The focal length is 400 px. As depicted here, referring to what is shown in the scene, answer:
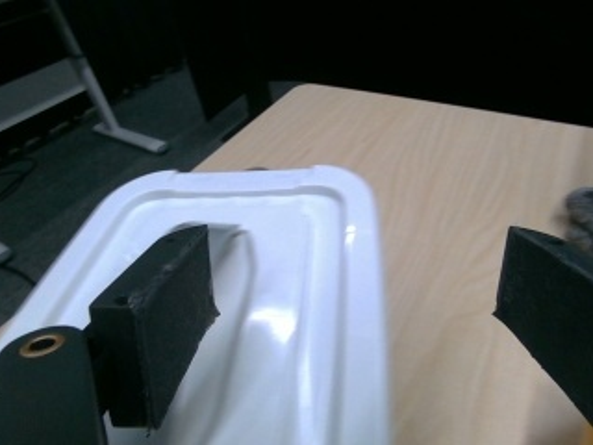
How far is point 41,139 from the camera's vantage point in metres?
2.146

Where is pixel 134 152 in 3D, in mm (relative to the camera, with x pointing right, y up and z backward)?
(-750, 323, -1914)

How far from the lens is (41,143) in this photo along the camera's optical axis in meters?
2.112

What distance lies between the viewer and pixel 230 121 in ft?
6.550

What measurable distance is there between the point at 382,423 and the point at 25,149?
7.974ft

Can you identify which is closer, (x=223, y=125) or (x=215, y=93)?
(x=215, y=93)

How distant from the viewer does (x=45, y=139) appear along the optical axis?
2.140 m

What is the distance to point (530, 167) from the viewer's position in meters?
0.429

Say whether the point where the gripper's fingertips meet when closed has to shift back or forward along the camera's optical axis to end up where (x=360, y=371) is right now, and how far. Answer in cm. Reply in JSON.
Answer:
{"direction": "forward", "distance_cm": 4.5}

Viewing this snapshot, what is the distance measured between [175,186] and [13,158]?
7.259 feet

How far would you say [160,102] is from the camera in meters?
2.283

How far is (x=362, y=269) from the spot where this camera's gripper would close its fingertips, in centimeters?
7.9

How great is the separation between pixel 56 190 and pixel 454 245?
1845 mm

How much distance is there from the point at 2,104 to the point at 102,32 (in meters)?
0.689

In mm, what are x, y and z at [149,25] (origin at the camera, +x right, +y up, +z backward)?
(-857, 1154, -2394)

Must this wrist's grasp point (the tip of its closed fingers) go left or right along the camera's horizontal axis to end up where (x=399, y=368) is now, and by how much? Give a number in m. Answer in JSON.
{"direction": "right", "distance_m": 0.059}

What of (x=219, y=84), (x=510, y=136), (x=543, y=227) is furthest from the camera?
(x=219, y=84)

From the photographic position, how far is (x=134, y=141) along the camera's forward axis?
193.4cm

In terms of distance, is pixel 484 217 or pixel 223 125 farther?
pixel 223 125

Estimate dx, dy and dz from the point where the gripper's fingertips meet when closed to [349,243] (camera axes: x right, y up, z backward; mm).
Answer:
(10, -3, -89)

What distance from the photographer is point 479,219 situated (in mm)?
384

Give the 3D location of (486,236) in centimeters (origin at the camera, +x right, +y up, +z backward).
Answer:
(17.8, -1.3, -36.7)

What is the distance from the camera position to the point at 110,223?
246mm

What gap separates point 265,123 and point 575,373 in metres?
0.540

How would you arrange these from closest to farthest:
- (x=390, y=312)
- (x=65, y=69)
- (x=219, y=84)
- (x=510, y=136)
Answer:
(x=390, y=312), (x=510, y=136), (x=219, y=84), (x=65, y=69)

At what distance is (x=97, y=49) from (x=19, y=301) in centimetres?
147.1
